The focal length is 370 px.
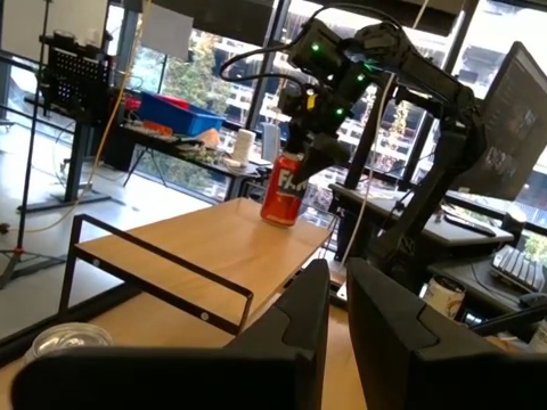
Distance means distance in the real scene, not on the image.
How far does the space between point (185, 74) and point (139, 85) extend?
465mm

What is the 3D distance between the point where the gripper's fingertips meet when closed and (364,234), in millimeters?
1096

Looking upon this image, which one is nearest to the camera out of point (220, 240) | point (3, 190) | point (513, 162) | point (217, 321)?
point (217, 321)

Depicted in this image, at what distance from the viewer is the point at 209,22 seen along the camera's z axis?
352.9cm

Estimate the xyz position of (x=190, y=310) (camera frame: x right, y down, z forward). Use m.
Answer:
(-0.077, 0.099, 0.353)

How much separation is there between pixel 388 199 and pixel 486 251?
0.382 metres

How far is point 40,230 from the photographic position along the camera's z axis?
2507 mm

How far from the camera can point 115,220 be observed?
3022 millimetres

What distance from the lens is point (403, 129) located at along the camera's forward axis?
2.911m

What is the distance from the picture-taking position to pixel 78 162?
2903 millimetres

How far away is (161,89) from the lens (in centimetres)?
374.8

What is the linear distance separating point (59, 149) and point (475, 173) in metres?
3.785

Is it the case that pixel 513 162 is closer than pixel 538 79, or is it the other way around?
pixel 538 79

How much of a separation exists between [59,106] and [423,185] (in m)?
2.418

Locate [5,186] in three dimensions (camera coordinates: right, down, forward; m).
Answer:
(-2.051, -0.144, 2.966)

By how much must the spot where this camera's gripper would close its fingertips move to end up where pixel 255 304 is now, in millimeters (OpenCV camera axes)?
(-36, 83, 273)

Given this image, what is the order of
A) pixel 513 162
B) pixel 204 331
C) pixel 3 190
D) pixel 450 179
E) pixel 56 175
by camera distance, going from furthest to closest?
pixel 56 175
pixel 3 190
pixel 513 162
pixel 450 179
pixel 204 331

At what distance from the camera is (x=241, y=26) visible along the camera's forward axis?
3.475 metres

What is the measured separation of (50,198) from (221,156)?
143.4 cm

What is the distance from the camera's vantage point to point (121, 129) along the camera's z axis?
2450 millimetres

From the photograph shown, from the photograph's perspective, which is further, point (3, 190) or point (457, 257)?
point (3, 190)

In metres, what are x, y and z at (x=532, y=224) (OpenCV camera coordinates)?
(2.362, 0.181, 3.166)

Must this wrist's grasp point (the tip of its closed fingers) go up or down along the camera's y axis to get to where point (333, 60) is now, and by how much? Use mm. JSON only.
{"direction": "up", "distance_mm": 237}

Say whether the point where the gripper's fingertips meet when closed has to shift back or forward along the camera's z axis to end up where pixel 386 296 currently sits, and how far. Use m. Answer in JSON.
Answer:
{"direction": "back", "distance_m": 0.032}

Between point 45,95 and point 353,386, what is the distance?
8.494 feet

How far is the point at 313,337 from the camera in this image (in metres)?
0.061

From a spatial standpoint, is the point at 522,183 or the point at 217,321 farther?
the point at 522,183
